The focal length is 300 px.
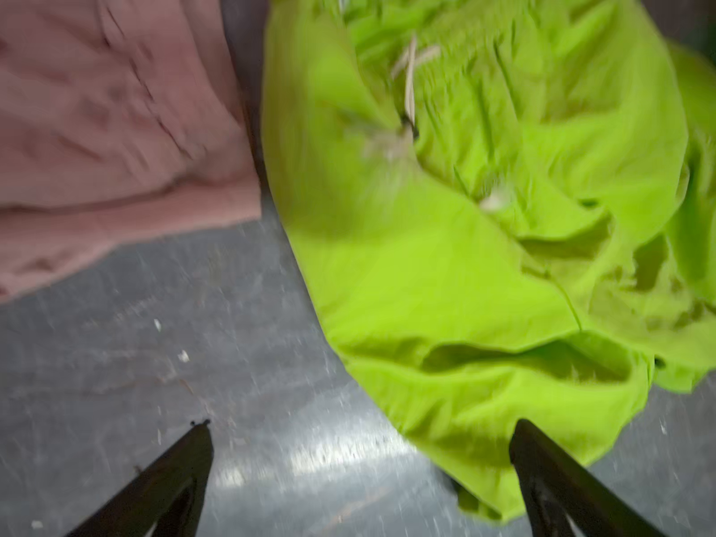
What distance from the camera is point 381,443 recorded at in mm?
262

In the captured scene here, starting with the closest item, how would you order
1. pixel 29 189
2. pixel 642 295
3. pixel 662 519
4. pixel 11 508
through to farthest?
pixel 29 189 < pixel 11 508 < pixel 642 295 < pixel 662 519

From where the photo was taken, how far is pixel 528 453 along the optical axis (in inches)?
3.37

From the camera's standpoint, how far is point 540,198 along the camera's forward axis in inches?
10.60

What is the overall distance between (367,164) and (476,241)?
0.346ft

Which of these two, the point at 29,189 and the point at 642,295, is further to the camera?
the point at 642,295

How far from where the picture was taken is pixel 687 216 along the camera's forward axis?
31.5cm

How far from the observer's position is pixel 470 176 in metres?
0.282

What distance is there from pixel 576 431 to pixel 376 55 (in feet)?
1.174

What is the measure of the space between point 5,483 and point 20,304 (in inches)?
4.42

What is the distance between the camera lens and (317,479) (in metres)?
0.249

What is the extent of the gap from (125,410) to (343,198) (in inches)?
8.31

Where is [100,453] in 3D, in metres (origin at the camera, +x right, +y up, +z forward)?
(-0.183, -0.123, 0.218)

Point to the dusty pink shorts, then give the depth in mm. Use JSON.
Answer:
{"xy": [74, 139], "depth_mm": 173}

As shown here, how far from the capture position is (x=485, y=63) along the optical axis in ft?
0.876

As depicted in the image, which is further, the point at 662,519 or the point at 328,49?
the point at 662,519

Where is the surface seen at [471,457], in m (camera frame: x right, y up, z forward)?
(0.093, -0.145, 0.247)

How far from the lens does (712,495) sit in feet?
1.113
